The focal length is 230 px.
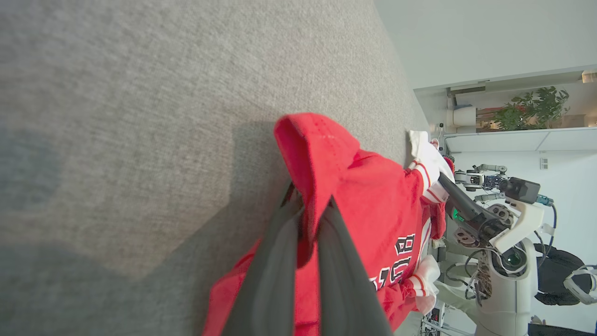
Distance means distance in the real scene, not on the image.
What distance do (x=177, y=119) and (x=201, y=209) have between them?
32 millimetres

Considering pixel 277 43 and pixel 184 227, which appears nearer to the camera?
pixel 184 227

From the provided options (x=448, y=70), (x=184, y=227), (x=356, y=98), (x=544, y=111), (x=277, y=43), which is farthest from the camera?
(x=544, y=111)

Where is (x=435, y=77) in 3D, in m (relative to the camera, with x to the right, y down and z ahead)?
(0.469, -0.292, 0.761)

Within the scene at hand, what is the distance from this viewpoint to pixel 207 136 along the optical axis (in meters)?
0.08

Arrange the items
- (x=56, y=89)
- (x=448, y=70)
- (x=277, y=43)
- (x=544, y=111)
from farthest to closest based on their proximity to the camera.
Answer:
(x=544, y=111) → (x=448, y=70) → (x=277, y=43) → (x=56, y=89)

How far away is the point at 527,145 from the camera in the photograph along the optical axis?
8.248 feet

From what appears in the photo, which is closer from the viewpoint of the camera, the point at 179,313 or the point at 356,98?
the point at 179,313

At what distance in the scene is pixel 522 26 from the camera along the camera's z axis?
50.8cm

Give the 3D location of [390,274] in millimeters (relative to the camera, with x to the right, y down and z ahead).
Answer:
(102, 123, 250)

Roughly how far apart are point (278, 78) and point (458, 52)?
29.96 inches

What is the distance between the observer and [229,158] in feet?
0.29

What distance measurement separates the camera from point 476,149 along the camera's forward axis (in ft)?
9.60

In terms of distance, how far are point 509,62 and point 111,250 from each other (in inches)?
35.98

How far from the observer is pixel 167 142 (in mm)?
72

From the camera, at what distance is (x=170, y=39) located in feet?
0.23

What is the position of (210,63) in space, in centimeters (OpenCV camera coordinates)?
(-3.1, -3.6, 8.2)

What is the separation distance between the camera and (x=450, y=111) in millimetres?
3590

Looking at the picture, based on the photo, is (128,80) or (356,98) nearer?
(128,80)

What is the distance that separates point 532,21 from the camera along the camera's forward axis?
0.49 metres

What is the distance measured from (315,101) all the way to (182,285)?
108mm

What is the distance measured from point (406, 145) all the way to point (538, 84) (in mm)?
4184
